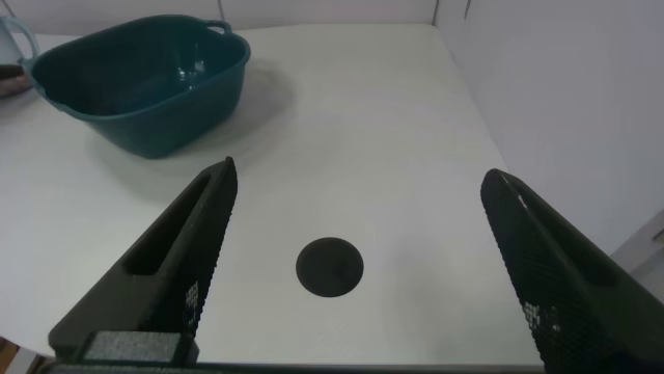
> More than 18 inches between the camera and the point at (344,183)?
No
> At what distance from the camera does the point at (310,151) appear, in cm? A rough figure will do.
Somewhere near 39 centimeters.
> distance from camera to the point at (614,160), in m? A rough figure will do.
Somewhere near 0.23 meters.
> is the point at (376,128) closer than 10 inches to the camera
No
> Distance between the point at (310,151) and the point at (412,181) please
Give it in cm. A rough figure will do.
Estimated: 12 centimeters.
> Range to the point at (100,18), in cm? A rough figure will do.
63 centimeters.
